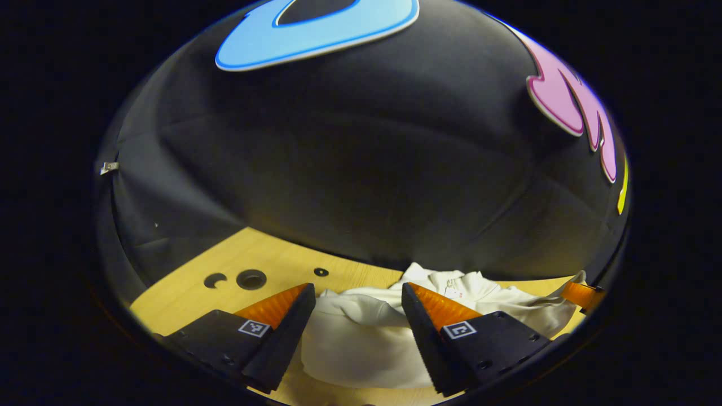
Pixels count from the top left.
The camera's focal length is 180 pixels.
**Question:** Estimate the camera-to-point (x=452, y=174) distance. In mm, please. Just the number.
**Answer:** 163

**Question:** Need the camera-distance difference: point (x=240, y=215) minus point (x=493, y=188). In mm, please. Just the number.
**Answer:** 147

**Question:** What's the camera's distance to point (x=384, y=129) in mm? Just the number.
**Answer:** 152

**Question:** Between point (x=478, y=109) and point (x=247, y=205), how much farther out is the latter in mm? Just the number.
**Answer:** 160

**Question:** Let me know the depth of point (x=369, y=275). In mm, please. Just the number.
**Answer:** 297

